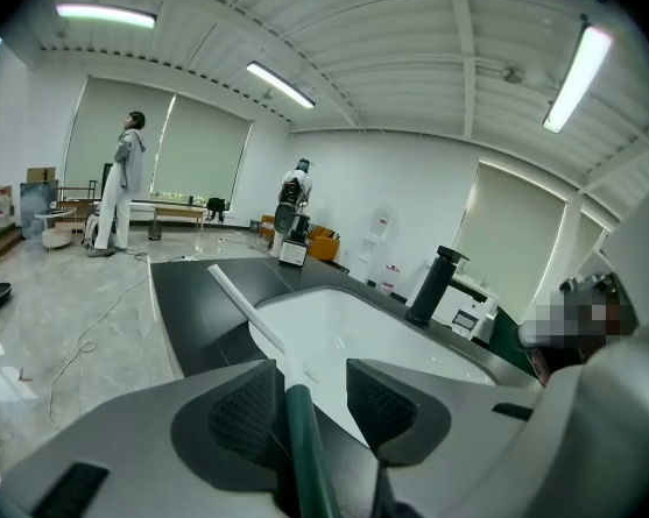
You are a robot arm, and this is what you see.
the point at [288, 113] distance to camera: 3.46 metres.
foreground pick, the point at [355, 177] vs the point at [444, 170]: The point at [444, 170].
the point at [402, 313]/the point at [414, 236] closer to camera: The point at [402, 313].
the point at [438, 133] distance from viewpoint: 2.22 metres.
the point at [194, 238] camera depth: 2.63 metres.
